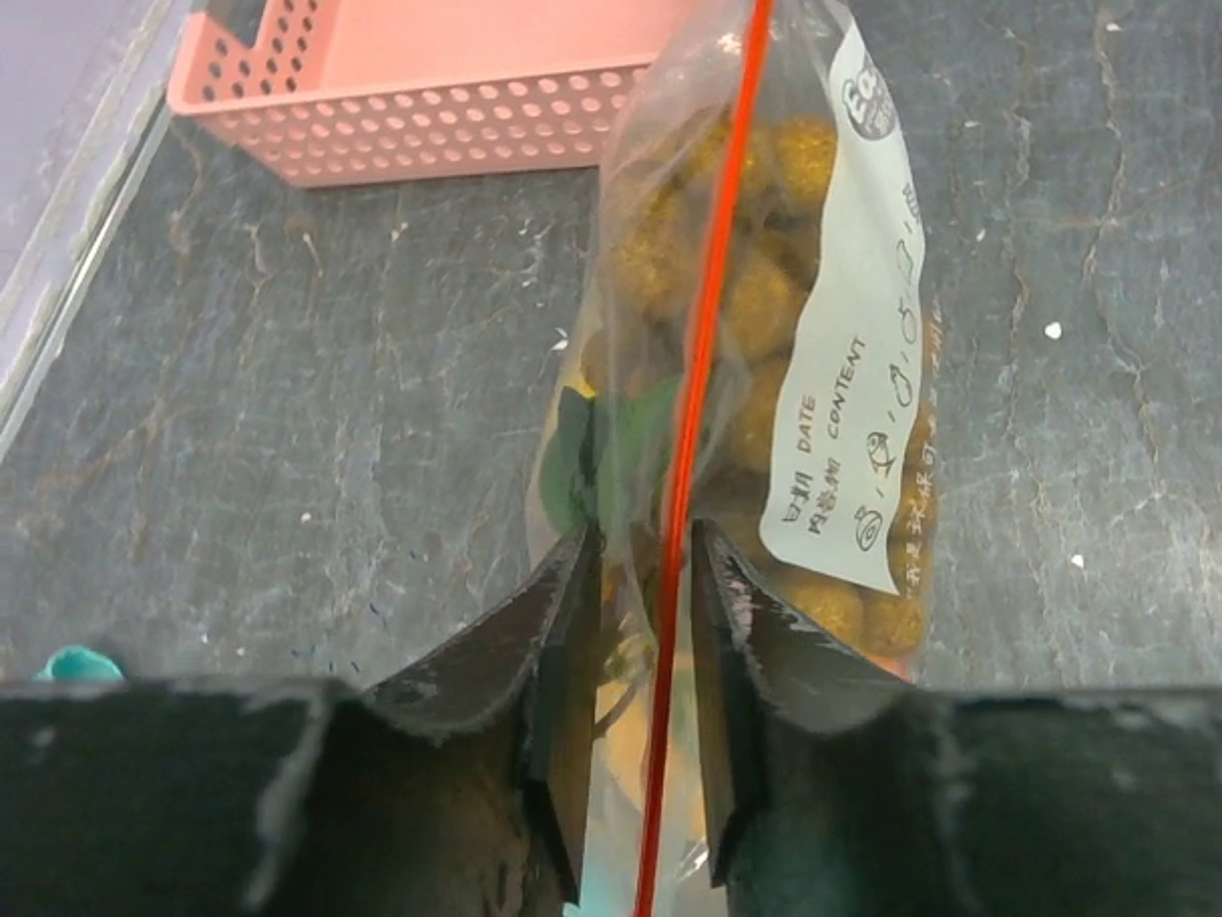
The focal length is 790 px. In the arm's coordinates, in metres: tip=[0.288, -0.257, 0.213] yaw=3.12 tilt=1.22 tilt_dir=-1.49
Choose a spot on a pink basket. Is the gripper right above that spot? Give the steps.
Pink basket: pixel (394, 63)
Spot straight below the gripper: (784, 621)
Offset right in the image ≈ -0.213 m
Offset up in the image ≈ 0.338 m
Image right, in the arm's axes = (cos(yaw), sin(yaw)) = (cos(3.12), sin(3.12)) = (-1.000, 0.022)
Image up, in the arm's axes = (-sin(yaw), cos(yaw)) = (-0.022, -1.000)
Move = offset right × image right + offset up × image up = -0.213 × (-1.000, 0.022) + 0.338 × (-0.022, -1.000) = (0.206, -0.343) m
New position = tip + move = (0.288, -0.257) + (0.206, -0.343) = (0.494, -0.600) m
Length of the move = √(0.206² + (-0.343)²) = 0.400 m
Lined up (within 0.02 m)? 0.400 ≥ 0.02, so no
